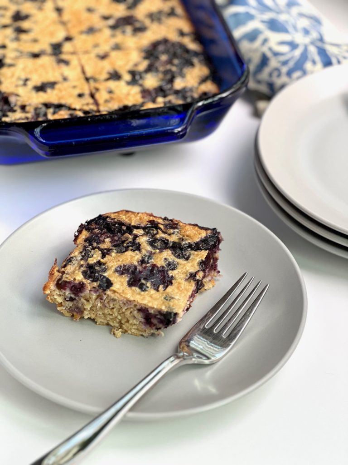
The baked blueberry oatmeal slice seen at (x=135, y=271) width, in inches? approximately 3.4 in
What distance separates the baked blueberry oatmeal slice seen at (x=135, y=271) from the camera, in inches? approximately 22.5 in
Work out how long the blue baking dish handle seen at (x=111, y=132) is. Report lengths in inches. approximately 4.9 in
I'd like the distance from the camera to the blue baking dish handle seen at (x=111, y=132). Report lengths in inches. approximately 25.8 in
